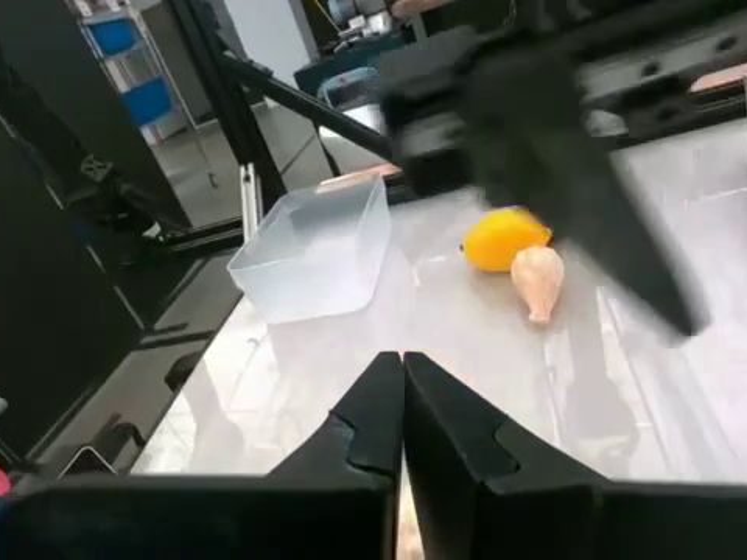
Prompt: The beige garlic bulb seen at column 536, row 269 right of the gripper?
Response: yep

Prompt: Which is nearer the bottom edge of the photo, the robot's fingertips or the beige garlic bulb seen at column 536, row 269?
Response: the robot's fingertips

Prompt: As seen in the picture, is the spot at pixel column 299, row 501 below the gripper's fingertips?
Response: yep

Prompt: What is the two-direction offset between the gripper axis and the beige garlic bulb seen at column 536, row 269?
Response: right: 11.8 cm; down: 6.2 cm

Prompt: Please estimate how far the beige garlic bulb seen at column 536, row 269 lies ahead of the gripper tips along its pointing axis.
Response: 24.4 cm

